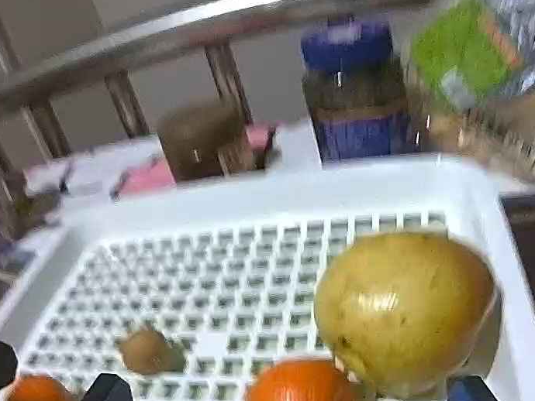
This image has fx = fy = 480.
Grasp planning: width of the smooth yellow pear? A rough figure will do. Don't use digits. -> Six centimetres.
Taking depth into account, what's the distance between the smooth yellow pear at pixel x=402, y=303 and the jar at pixel x=350, y=83? A rough figure will do. Don't use digits. -> Eighteen centimetres.
Estimate depth: the smooth yellow pear. A rough figure will do. Don't use digits. -> Sixteen centimetres.
i need the depth for the jar at pixel x=350, y=83
A rough figure will do. Don't use digits. -> Twenty-nine centimetres.
